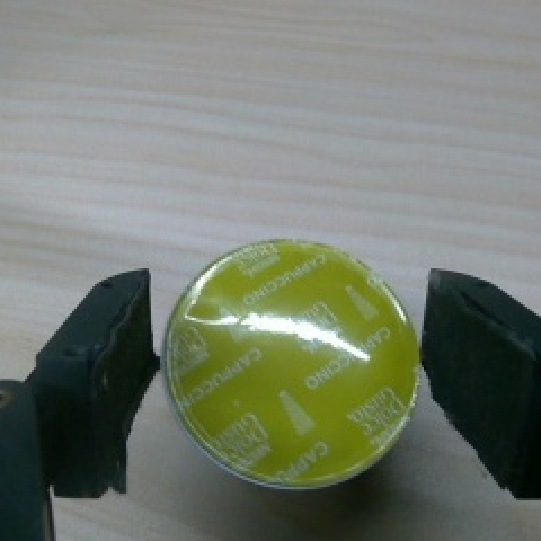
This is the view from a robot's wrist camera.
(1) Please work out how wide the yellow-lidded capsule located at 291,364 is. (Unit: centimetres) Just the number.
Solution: 4.4
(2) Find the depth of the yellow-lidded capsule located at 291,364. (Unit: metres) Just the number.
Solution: 0.084
